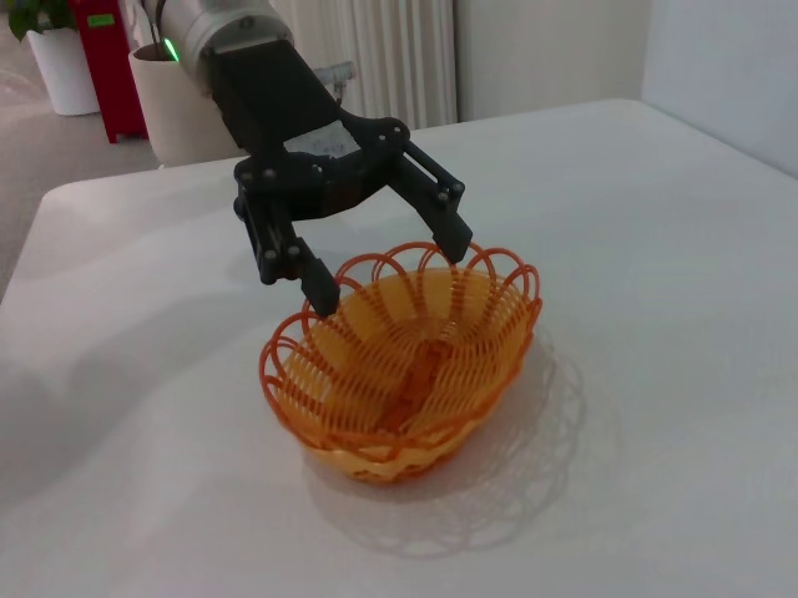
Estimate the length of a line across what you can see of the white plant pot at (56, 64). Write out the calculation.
Actual size ~ 28.7 cm
Edges: (51, 30), (75, 115)
Apparent size = sqrt((75 - 51)**2 + (115 - 30)**2) = 88 px
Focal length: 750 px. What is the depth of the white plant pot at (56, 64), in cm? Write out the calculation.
Depth = focal length * actual size / apparent size = 750 * 28.7 / 88 = 244.6 cm
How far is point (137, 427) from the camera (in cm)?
38.7
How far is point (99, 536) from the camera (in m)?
0.326
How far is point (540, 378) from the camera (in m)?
0.396
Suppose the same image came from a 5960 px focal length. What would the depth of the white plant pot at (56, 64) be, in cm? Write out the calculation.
Depth = focal length * actual size / apparent size = 5960 * 28.7 / 88 = 1943.8 cm
